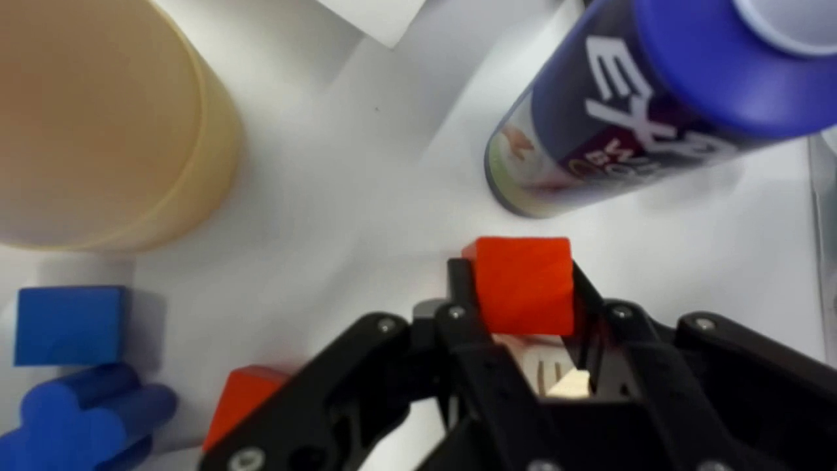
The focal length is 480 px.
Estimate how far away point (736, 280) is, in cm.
22.7
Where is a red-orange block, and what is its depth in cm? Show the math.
Pixel: (521, 265)
Opposite edges: (476, 286), (573, 286)
Size in the image = 573 − 476 = 97 px
Physical size ≈ 2.9 cm
Distance from the camera = focal length × physical size / size in the image = 480 × 2.9 / 97 = 14.4 cm
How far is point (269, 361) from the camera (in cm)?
20.5
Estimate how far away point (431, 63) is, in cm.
22.0
